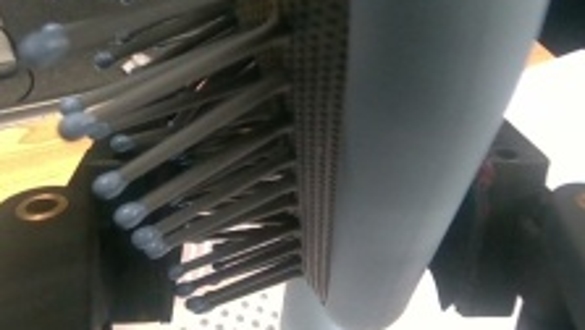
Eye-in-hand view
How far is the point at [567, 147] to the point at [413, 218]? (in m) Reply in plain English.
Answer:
Roughly 0.411 m.
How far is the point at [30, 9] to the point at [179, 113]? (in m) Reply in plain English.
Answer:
Roughly 1.542 m.
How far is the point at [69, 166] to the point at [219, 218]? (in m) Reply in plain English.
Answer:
Roughly 0.299 m.
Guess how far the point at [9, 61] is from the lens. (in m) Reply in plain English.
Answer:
Somewhere near 1.242 m.
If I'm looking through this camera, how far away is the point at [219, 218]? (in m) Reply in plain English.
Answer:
0.087 m, roughly.
